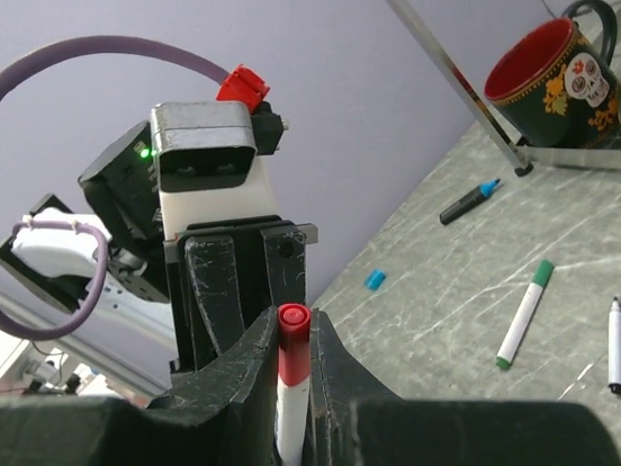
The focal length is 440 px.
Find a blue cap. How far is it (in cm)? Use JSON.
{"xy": [377, 277], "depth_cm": 69.7}
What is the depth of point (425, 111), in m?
0.811
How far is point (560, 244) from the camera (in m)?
0.460
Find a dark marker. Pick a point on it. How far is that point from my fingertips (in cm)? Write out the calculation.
Where the fingertips would meet: at (294, 322), depth: about 14.9 cm
Dark marker: at (479, 195), depth: about 61.5 cm
Ahead = object depth - fingertip depth = 61.5 - 14.9 = 46.6 cm
Right of the fingertips: about 24.2 cm
Down from the fingertips: about -11.9 cm
Distance = sqrt(ahead^2 + right^2 + down^2) = sqrt(46.6^2 + 24.2^2 + (-11.9)^2) = 53.8 cm
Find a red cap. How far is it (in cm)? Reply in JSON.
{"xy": [295, 316], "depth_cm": 14.4}
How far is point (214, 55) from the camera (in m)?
0.715
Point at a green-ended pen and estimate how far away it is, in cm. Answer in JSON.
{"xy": [505, 358], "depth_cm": 41.3}
